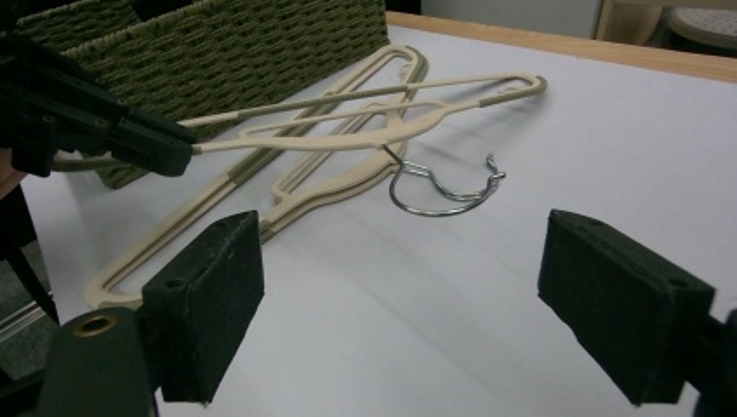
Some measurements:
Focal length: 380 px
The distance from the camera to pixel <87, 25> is 471mm.
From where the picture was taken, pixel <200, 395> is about 69mm away.
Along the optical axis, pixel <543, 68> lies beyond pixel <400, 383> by 198mm.
